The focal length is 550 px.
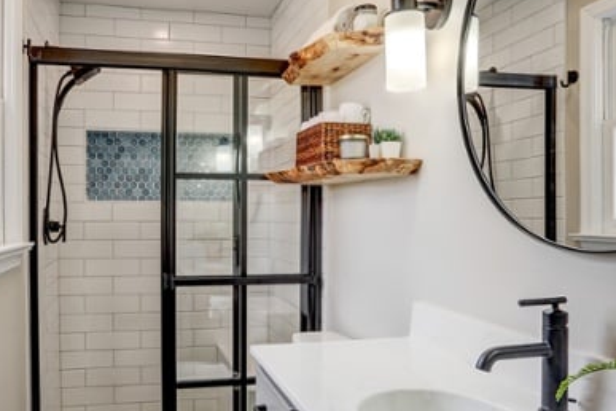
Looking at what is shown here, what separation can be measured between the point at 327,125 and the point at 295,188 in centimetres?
69

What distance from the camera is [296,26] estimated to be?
9.83 ft

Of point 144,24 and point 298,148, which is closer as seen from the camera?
point 298,148

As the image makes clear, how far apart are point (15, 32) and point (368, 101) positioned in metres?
1.31

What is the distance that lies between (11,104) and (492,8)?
1579 millimetres

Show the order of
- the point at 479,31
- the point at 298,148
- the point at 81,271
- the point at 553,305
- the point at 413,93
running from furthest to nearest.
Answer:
the point at 81,271
the point at 298,148
the point at 413,93
the point at 479,31
the point at 553,305

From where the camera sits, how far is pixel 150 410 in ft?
10.4

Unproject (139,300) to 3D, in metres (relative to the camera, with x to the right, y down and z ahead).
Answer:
(-1.02, 0.57, 3.23)

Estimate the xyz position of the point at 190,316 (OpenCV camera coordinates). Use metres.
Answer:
(-0.53, 0.49, 2.41)

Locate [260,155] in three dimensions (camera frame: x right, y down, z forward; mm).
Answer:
(-224, -229, 2551)

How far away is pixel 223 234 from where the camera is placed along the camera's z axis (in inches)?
97.1

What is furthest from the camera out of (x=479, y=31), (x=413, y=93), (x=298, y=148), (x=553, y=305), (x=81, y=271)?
(x=81, y=271)

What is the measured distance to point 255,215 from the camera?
252 cm

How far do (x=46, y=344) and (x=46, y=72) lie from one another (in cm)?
135

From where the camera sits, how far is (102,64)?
7.68 ft

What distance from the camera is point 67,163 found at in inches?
121

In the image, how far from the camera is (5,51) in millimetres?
1900

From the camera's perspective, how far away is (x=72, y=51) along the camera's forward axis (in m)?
2.29

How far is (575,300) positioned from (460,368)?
343mm

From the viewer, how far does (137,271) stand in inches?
128

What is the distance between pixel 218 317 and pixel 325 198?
0.72m

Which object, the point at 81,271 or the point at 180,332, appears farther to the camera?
the point at 81,271

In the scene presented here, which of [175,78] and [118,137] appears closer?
[175,78]
